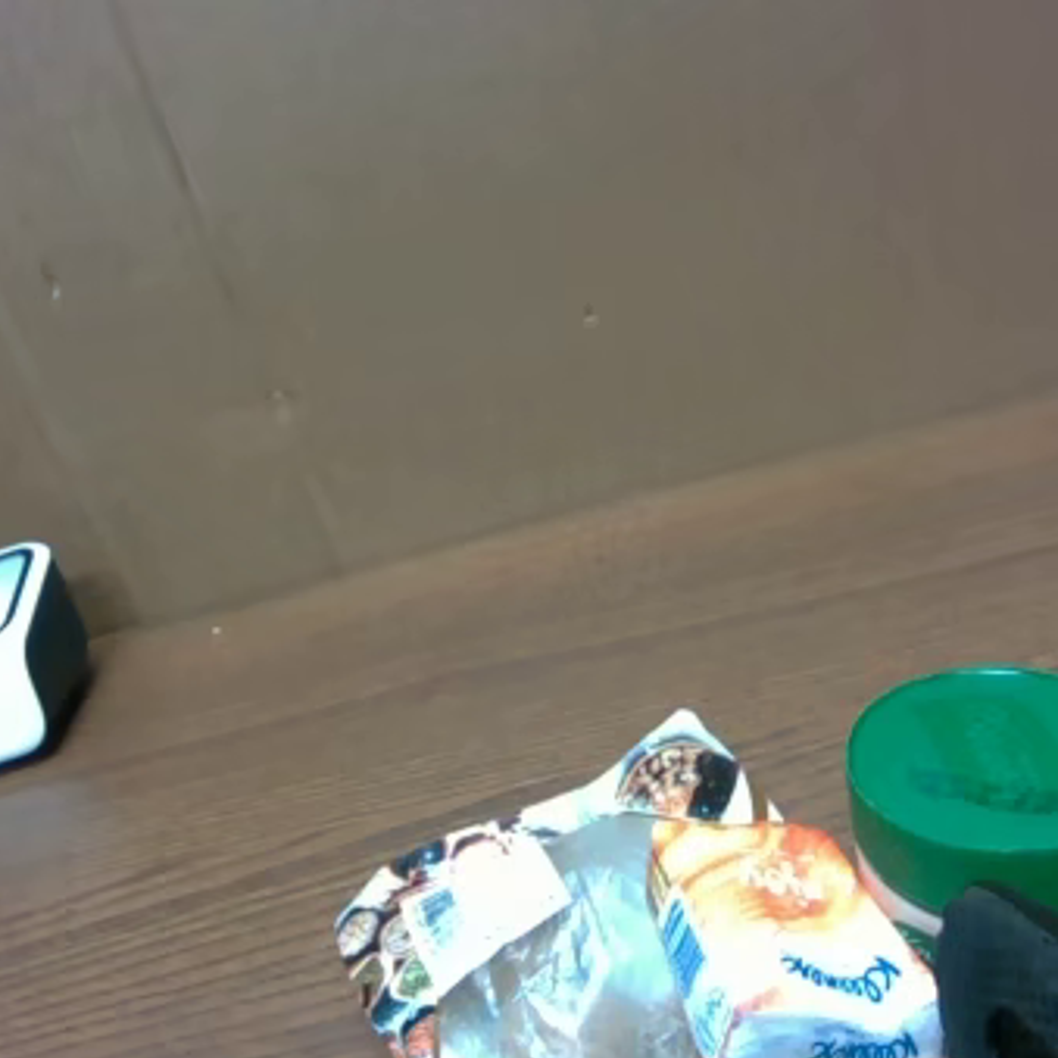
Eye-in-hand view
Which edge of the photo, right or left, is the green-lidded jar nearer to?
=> right
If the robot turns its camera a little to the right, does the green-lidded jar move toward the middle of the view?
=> yes
